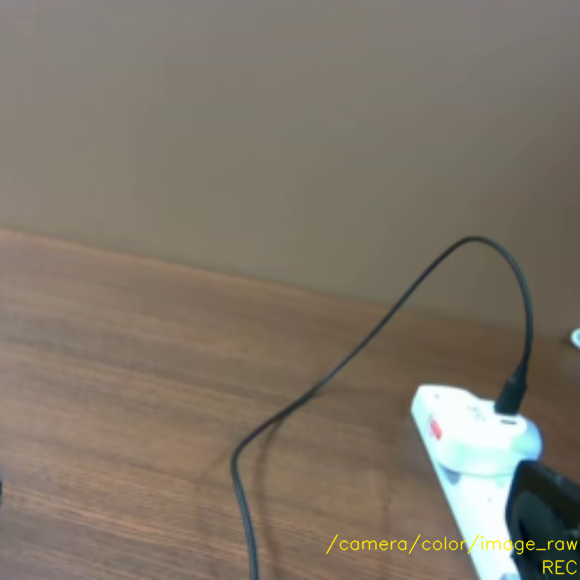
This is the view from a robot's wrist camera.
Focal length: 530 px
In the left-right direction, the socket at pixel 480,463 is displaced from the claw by 5.6 inches to the right.
